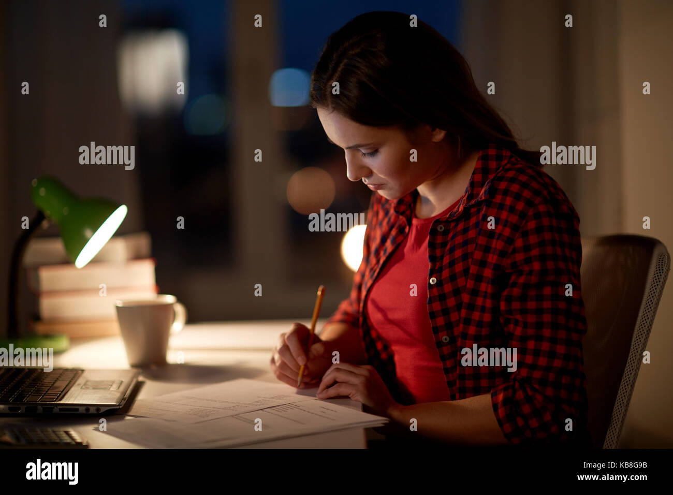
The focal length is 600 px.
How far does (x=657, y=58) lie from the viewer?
53.6 inches

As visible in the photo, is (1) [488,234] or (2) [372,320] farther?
(2) [372,320]

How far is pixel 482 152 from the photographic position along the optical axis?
1.04 m

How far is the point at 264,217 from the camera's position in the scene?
2.24 m

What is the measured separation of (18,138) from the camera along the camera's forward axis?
1.96 meters

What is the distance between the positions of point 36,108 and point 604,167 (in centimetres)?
187

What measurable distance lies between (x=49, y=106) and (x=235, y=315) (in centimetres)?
96

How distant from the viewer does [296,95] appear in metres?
2.26

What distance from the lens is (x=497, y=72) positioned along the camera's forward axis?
214 cm

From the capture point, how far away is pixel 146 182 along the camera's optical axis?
2357 mm

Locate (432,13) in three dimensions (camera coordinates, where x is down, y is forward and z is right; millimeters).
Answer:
(-878, 2236, 359)

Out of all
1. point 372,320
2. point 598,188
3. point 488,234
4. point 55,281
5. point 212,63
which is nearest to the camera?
point 488,234

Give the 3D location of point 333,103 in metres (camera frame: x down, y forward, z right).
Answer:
(-0.24, 1.01, 0.00)

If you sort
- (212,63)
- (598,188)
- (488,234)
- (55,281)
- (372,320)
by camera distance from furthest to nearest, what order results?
(212,63)
(598,188)
(55,281)
(372,320)
(488,234)

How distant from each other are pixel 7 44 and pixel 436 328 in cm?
174

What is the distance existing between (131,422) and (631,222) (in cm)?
126

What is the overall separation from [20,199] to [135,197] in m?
0.36

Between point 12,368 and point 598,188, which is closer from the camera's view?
point 12,368

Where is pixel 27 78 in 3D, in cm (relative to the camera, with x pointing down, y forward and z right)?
(-56, 197, -102)

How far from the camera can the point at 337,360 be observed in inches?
45.9

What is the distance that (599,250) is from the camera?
1.09 meters

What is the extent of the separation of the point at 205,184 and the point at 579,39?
1521 millimetres
